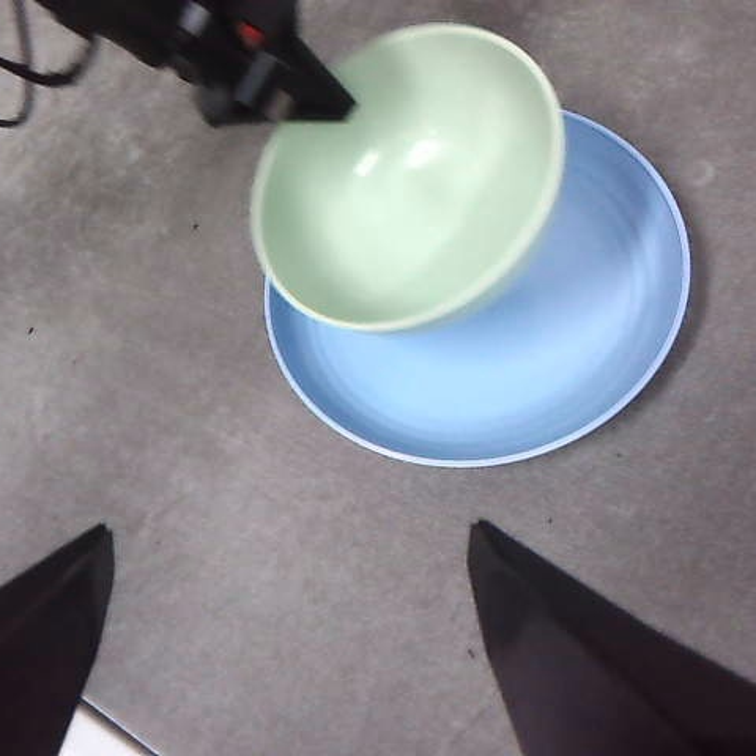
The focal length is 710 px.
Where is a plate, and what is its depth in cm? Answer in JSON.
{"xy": [512, 364], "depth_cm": 34.4}
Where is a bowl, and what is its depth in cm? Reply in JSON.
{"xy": [410, 175], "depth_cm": 34.9}
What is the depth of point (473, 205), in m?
0.331
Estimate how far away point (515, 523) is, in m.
0.321
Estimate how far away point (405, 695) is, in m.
0.307
